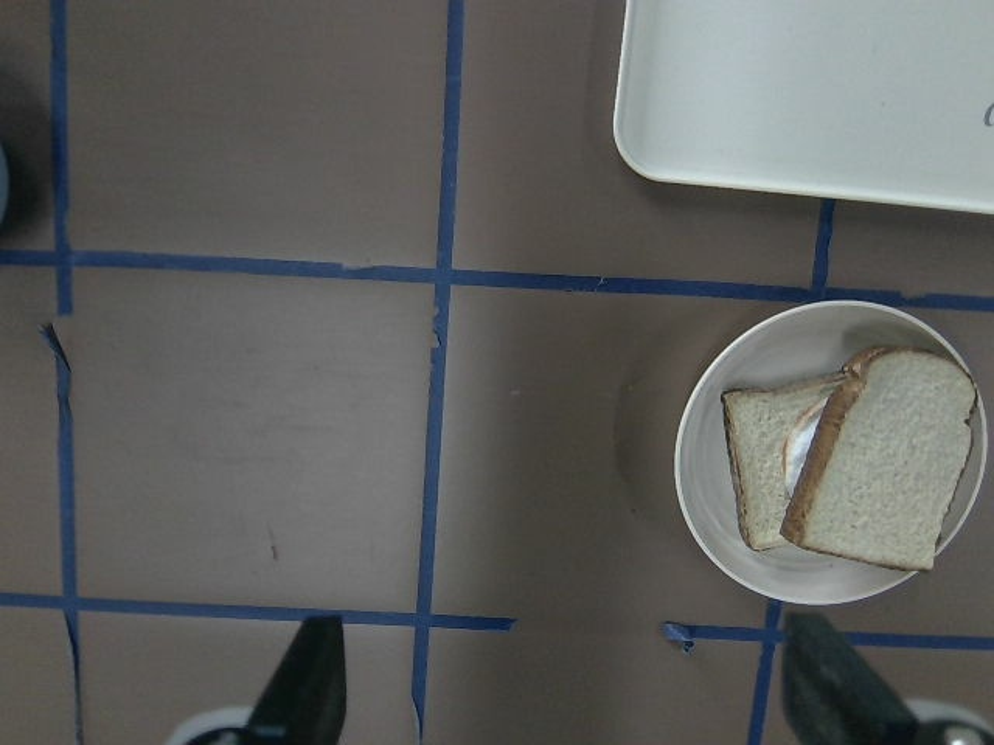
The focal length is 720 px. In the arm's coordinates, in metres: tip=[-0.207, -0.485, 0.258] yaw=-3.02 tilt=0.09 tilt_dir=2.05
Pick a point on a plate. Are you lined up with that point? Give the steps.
Plate: at (707, 467)
Where the gripper would land: (508, 369)
Gap right in the picture ~ 0.129 m
Gap up in the picture ~ -0.067 m
Picture right, in the arm's axes = (cos(yaw), sin(yaw)) = (cos(-3.02), sin(-3.02)) = (-0.993, -0.121)
Picture up, in the arm's axes = (-sin(yaw), cos(yaw)) = (0.121, -0.993)
Move = gap right * picture right + gap up * picture up = 0.129 * (-0.993, -0.121) + (-0.067) * (0.121, -0.993) = (-0.136, 0.051) m
Target = tip + move = (-0.207, -0.485) + (-0.136, 0.051) = (-0.343, -0.434) m
Length of the move = sqrt((-0.136)**2 + 0.051**2) = 0.145 m
Lined up (within 0.02 m)? 0.145 >= 0.02, so no
